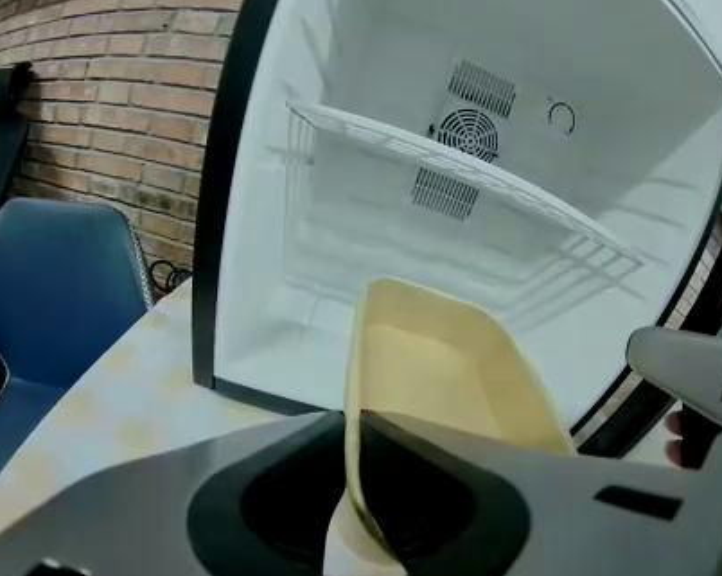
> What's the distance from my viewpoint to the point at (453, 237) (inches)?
15.0
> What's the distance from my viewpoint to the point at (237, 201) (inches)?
5.9
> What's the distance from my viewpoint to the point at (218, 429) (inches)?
8.5
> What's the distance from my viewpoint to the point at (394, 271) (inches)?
16.0
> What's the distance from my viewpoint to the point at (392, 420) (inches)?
4.0
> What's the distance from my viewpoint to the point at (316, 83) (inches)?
7.7
